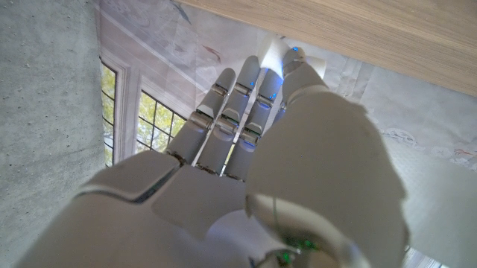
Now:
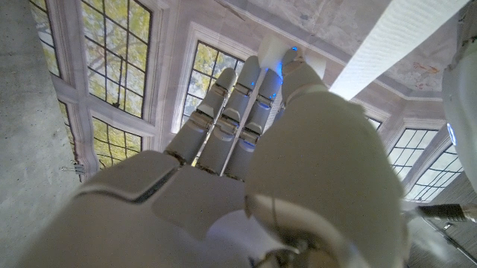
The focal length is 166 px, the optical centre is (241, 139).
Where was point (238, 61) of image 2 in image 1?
hidden
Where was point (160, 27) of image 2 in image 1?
hidden
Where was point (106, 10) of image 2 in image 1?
[155, 122]
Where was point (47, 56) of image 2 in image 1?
[106, 153]
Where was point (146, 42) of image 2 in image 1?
hidden
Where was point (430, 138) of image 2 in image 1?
out of view
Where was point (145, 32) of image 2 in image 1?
hidden
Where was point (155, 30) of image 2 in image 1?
hidden
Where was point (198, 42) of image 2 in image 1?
hidden
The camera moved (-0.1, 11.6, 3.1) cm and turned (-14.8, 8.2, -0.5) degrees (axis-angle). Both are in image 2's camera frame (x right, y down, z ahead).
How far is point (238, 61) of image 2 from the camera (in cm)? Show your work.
In image 1: hidden, so can't triangulate
Estimated depth ≈ 44.9 cm
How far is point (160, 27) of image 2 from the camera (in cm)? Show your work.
In image 1: hidden, so can't triangulate
Estimated depth ≈ 41.4 cm
